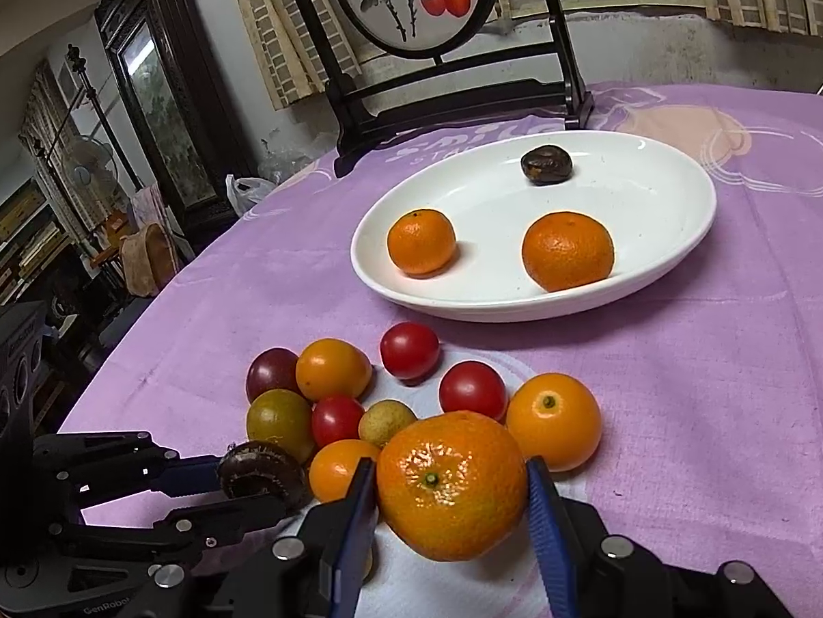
closer to camera (the round table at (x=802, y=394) vs the large tangerine):
The large tangerine.
width of the large tangerine in scene:
1.6 inches.
distance between the round table and the large tangerine at (x=453, y=486):
6.3 inches.
